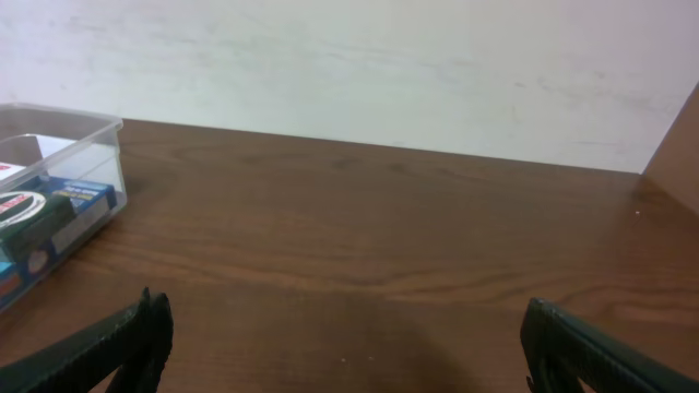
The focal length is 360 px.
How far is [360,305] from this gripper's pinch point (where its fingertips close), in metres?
0.23

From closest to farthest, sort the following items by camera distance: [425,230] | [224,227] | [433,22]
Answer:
[224,227] < [425,230] < [433,22]

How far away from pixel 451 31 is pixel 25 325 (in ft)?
1.92

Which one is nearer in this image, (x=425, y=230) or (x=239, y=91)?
(x=425, y=230)

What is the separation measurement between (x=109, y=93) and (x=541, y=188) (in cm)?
71.8

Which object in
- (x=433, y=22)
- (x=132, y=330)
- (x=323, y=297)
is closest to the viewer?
(x=132, y=330)

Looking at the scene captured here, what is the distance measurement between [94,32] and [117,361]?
0.64 metres

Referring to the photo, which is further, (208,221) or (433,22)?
(433,22)

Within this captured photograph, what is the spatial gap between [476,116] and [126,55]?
0.57 metres

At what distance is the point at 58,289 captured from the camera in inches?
11.65

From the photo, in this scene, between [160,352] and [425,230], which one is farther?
[425,230]

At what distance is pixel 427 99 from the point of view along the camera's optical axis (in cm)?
57.9

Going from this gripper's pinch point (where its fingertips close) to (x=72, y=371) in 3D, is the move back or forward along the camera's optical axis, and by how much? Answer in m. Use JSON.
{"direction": "back", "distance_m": 0.032}

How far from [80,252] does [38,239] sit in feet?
0.15

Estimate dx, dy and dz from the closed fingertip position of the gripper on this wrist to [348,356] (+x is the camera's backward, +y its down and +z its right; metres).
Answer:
(-0.180, 0.091, 0.002)

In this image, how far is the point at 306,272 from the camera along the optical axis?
0.35 metres

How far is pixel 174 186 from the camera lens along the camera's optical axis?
449mm

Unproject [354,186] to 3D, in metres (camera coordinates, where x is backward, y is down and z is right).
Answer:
(-0.495, -0.012, 0.011)

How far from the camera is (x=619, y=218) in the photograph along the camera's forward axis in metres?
0.50

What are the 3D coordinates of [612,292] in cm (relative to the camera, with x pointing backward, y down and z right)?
(-36.8, 10.2, 27.9)

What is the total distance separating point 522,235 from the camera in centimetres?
44.0

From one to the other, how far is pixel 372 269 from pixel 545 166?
44.0 centimetres

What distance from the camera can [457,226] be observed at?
44.0 centimetres

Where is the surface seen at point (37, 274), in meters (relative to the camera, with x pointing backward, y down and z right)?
(-0.293, 0.066, -0.257)

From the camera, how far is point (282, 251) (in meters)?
0.37

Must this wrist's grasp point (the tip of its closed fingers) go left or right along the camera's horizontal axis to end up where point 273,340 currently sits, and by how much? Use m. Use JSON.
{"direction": "left", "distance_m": 0.057}

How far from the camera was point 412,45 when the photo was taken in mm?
536
